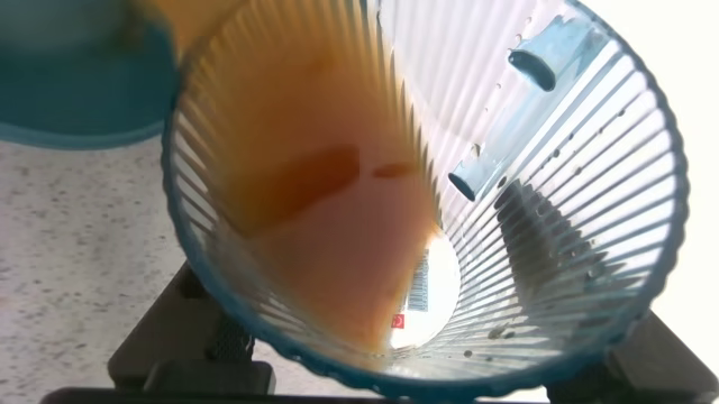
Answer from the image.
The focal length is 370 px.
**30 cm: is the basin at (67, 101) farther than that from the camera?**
no

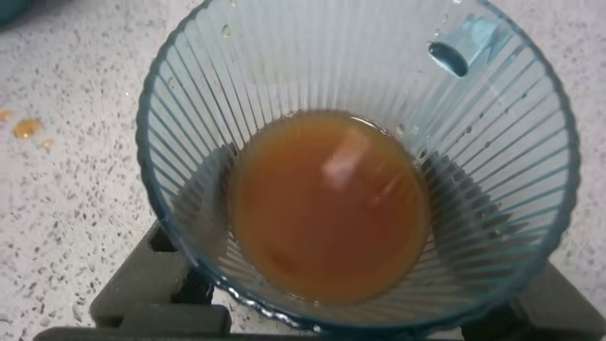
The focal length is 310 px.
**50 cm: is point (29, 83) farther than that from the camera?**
no

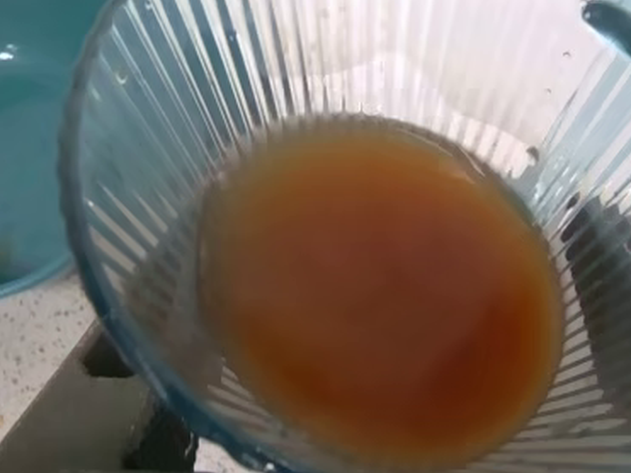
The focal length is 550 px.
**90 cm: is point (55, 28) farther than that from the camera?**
no

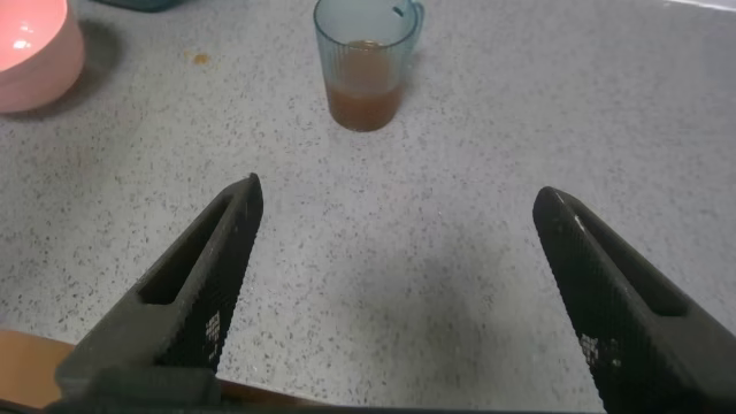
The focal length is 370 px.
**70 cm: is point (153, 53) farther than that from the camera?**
no

